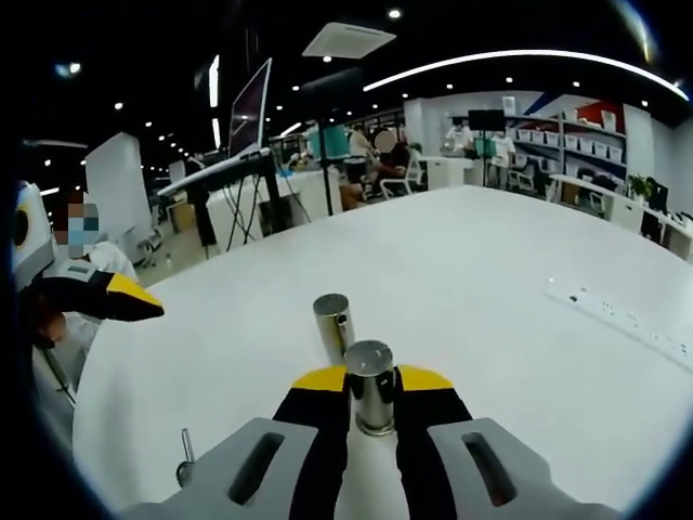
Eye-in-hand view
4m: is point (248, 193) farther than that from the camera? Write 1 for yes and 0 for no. 0
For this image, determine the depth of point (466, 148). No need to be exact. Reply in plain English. Around 3.6m.
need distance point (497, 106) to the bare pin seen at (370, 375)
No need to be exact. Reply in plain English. ~5.8m
